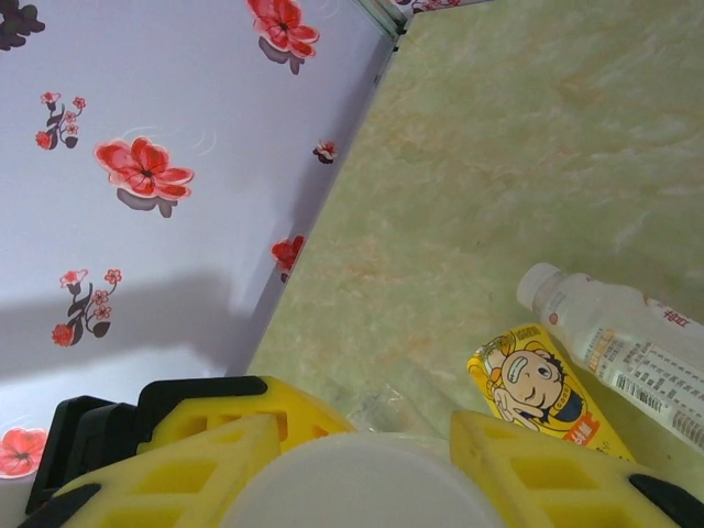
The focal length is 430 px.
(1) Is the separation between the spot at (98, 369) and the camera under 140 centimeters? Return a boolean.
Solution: True
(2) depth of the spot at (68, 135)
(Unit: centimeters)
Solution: The estimated depth of the spot at (68, 135) from the camera is 48.5 centimeters.
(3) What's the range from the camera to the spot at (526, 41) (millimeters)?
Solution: The spot at (526, 41) sits 478 millimeters from the camera.
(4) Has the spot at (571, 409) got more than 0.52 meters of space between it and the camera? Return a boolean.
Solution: False
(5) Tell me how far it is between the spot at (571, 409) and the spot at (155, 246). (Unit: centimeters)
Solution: In the real scene, the spot at (571, 409) and the spot at (155, 246) are separated by 52.5 centimeters, point to point.
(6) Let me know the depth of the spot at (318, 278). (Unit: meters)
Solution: From the lens, the spot at (318, 278) is about 0.596 meters away.
